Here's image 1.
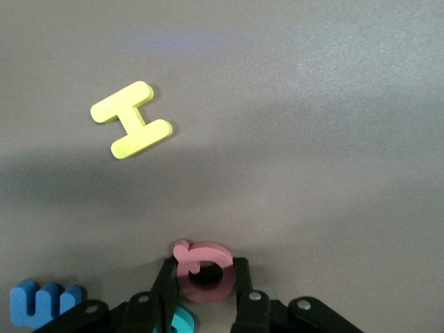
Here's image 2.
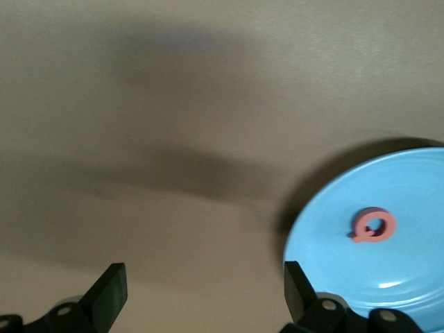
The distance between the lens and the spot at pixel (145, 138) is 221 mm.
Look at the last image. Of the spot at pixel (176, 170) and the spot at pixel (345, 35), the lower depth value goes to the spot at pixel (345, 35).
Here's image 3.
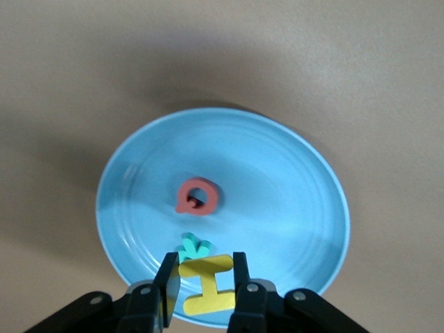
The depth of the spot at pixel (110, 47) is 193 mm.
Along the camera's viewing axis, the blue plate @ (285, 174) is 205 mm out.
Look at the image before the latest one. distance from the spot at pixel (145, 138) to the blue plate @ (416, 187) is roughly 224 mm
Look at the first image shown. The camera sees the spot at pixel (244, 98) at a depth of 142 mm.
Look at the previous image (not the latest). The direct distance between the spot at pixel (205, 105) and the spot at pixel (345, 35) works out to 109 mm.
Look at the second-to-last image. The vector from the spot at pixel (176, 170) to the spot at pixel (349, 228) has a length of 160 mm.
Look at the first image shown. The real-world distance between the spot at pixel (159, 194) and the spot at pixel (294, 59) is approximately 97 mm.
